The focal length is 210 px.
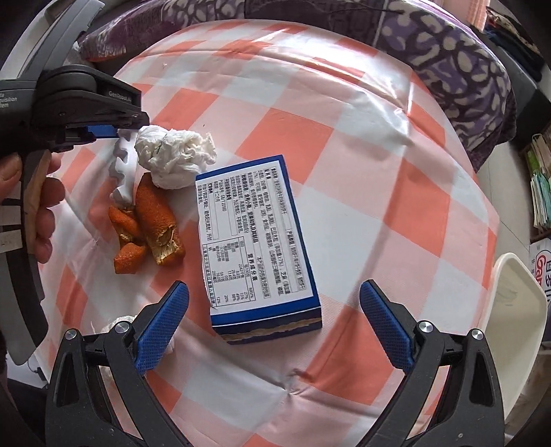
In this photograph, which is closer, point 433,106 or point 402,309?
point 402,309

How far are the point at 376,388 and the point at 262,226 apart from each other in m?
0.126

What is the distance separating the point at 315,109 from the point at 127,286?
0.651 ft

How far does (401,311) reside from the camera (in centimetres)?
7.7

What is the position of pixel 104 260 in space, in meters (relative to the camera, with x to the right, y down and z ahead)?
(-0.138, 0.029, 0.128)

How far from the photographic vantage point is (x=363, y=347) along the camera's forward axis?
0.340 ft

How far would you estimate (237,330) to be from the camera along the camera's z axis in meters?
0.098

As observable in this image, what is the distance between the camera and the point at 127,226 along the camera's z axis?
0.115 metres

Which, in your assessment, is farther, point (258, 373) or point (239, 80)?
point (239, 80)

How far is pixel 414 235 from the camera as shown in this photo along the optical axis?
0.393 feet

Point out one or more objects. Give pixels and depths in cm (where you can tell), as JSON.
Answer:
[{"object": "box", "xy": [544, 272]}, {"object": "crumpled white tissue", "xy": [176, 156], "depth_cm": 11.5}, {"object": "strip", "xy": [122, 169], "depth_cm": 12.4}]

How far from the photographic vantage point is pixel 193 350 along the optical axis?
4.25 inches

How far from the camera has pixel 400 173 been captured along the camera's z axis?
0.130 meters

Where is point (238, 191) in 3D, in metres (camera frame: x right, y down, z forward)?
(-0.021, -0.019, 0.118)

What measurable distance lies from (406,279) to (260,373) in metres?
0.106

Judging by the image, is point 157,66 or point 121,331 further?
point 157,66

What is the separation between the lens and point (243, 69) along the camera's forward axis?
6.79 inches

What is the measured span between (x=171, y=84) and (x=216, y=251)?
0.689 ft
